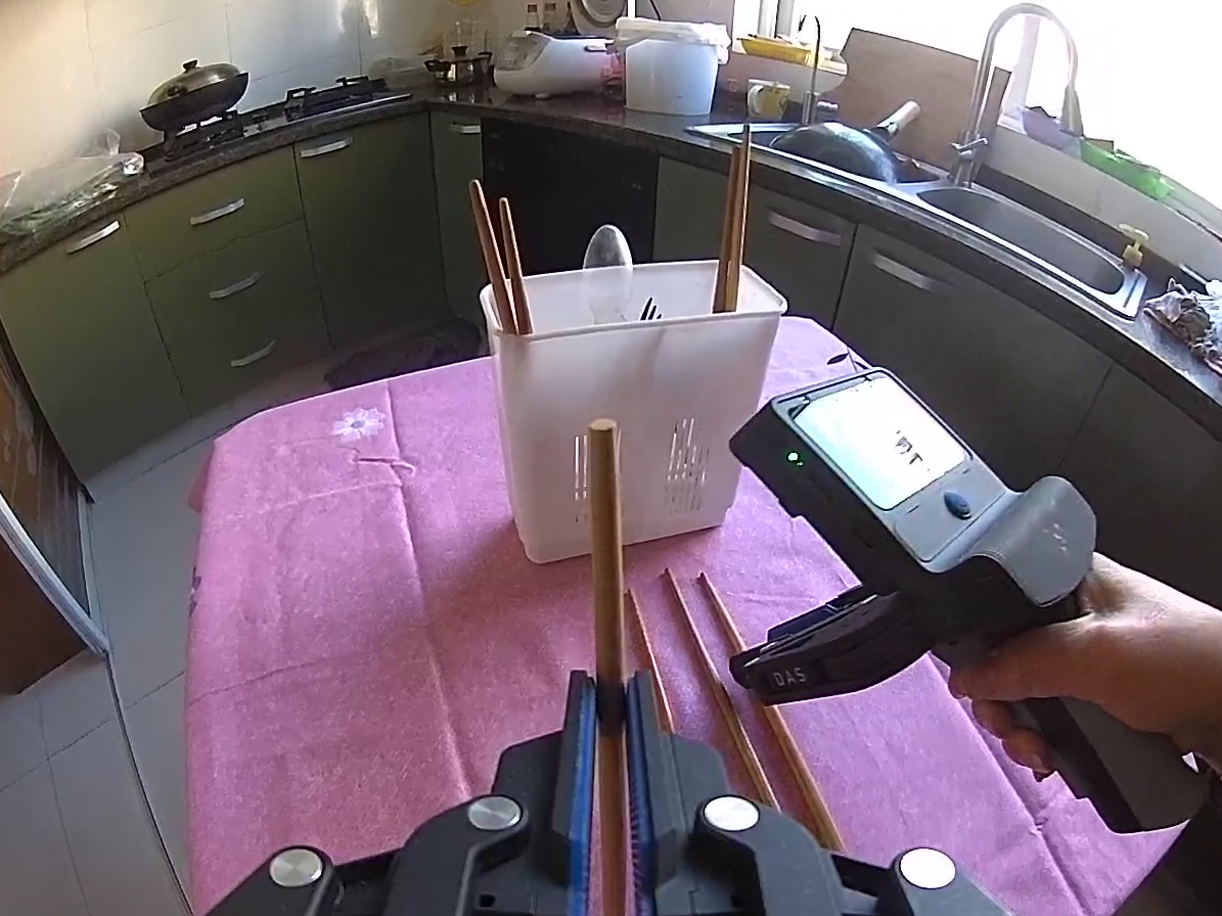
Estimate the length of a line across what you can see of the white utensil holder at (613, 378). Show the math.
Physical size ≈ 13.7 cm
Edge pixels: (499, 424), (763, 387)
Size in pixels = √((763 − 499)² + (424 − 387)²) = 267 px
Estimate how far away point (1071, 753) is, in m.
0.171
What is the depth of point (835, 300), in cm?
85.6
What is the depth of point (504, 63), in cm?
119.7
